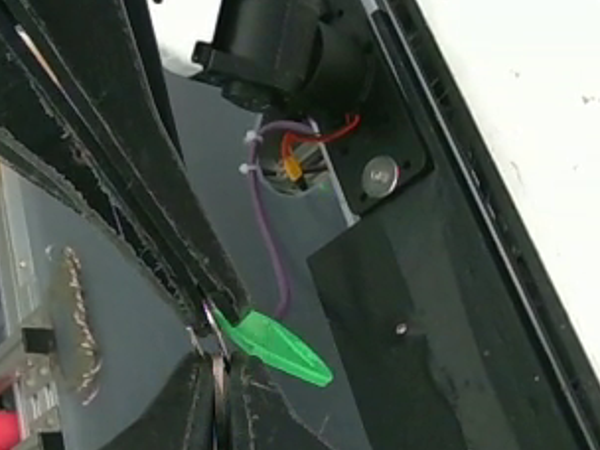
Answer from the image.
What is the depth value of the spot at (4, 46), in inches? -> Estimated at 4.4 in.
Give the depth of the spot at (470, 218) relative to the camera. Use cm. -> 50.5 cm, roughly.
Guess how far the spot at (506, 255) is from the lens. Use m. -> Maybe 0.487 m.
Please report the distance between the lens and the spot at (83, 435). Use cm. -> 75.4 cm or so.
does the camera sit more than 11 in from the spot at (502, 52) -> Yes
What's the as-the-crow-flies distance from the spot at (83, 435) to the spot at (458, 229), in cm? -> Roughly 45.2 cm in a straight line.
